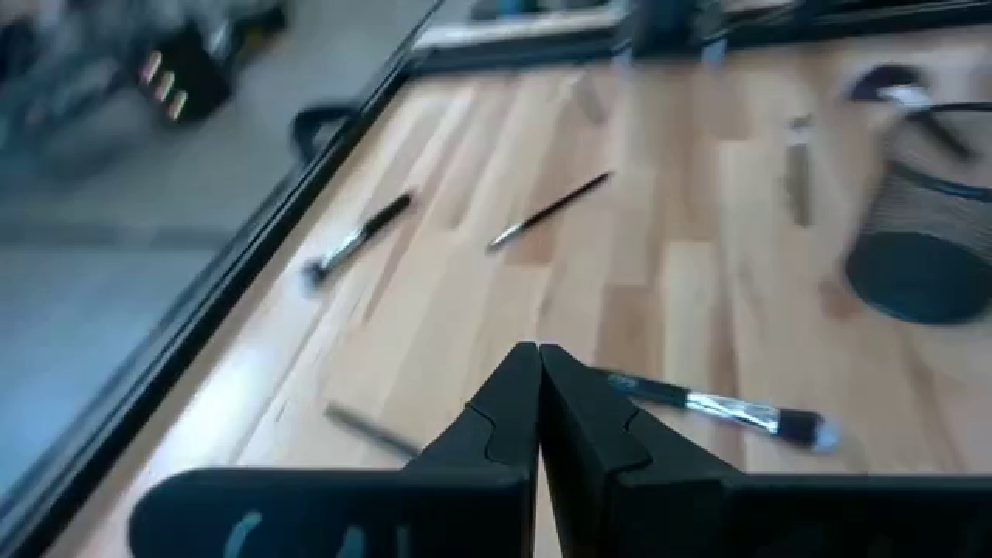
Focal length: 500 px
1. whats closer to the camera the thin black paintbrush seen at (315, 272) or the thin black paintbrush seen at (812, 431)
The thin black paintbrush seen at (812, 431), it seems.
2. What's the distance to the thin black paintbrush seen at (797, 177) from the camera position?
I'd estimate 417 mm.
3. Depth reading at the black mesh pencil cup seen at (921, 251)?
277 mm, roughly.
